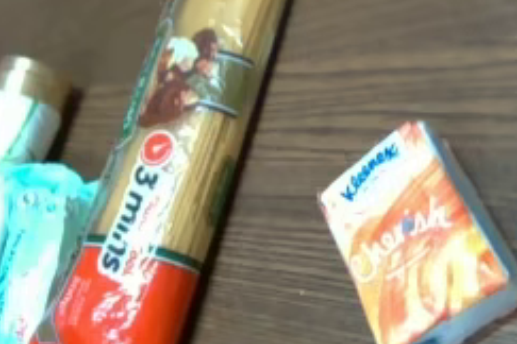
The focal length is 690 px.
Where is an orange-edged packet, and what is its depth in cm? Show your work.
Pixel: (435, 274)
Edge pixels: (362, 158), (467, 338)
Apparent span = sqrt((467 - 362)^2 + (338 - 158)^2) = 208 px
True span ≈ 7.6 cm
Depth = focal length * true span / apparent span = 690 * 7.6 / 208 = 25.2 cm
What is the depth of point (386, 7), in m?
0.340
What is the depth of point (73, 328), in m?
0.308
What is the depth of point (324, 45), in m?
0.352
